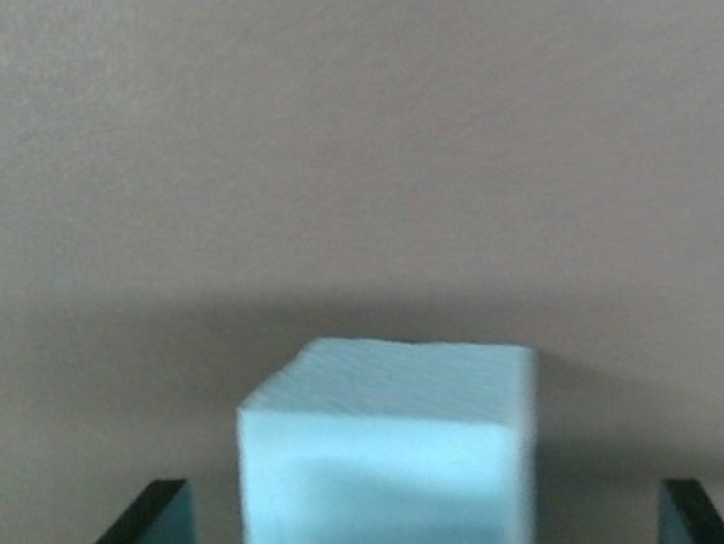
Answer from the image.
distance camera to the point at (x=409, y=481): 6.2in
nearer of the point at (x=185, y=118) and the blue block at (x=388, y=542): the blue block at (x=388, y=542)
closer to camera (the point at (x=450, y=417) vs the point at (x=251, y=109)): the point at (x=450, y=417)
